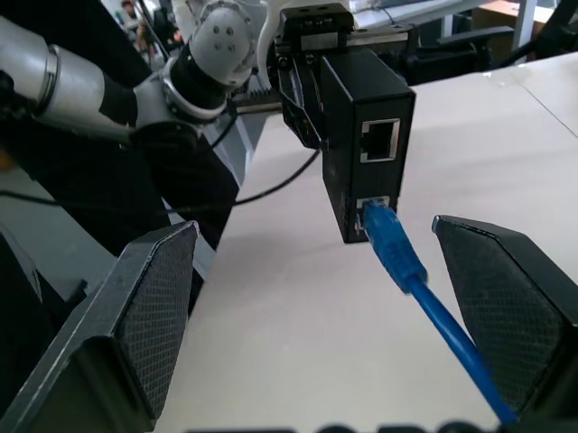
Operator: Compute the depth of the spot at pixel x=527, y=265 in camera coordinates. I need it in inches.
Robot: Close to 2.6 inches.
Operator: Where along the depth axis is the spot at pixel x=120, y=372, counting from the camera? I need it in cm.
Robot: About 6.0 centimetres from the camera.
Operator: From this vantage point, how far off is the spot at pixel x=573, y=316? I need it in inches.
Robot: About 2.2 inches from the camera.
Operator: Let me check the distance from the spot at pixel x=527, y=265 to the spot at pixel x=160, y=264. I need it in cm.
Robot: They're about 7.3 centimetres apart.
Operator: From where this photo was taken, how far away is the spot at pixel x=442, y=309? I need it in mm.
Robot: Looks like 97 millimetres.
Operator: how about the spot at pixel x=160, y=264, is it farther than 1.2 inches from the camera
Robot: yes
